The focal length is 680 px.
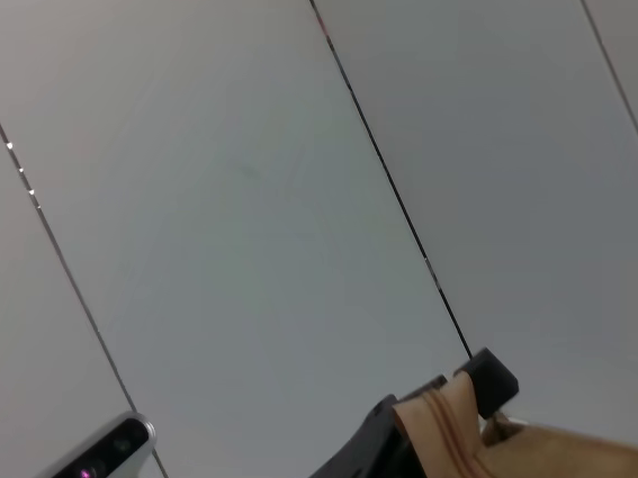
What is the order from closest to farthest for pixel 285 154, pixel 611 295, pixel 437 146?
pixel 611 295 < pixel 437 146 < pixel 285 154

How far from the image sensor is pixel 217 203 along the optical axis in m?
0.813

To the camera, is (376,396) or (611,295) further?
(376,396)

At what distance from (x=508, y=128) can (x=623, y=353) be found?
0.225 metres

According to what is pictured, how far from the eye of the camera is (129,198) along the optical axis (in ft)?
2.583

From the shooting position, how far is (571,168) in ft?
1.876

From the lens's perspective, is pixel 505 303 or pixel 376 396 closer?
pixel 505 303

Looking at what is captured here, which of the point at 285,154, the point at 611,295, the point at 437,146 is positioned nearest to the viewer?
the point at 611,295

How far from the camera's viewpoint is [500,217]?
0.687m

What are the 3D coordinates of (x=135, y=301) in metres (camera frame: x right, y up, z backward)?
(-0.209, -0.072, -0.779)

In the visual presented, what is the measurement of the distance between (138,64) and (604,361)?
1.955ft

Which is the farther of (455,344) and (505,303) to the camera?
(455,344)

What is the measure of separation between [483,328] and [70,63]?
0.567 metres

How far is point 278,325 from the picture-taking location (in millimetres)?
819

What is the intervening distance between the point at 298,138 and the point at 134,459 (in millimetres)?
563

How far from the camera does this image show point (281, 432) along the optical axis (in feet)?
2.655

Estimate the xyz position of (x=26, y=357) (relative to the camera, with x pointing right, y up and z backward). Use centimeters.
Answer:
(-31.8, -12.8, -74.7)

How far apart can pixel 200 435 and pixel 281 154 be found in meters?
0.346

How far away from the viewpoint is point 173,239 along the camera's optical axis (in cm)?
79.6

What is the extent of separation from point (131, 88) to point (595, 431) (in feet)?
2.064

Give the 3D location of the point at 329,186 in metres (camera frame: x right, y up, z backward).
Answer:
(0.013, 0.066, -0.849)

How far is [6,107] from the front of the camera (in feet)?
2.504

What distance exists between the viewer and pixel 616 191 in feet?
1.768
